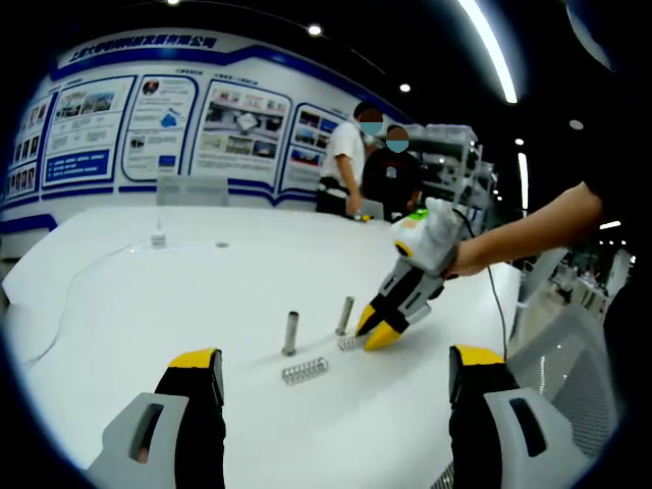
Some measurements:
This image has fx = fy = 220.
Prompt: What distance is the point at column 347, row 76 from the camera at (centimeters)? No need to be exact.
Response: About 221 cm

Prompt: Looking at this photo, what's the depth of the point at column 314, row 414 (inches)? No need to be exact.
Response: About 6 in

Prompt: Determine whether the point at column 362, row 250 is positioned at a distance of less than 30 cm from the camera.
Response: No

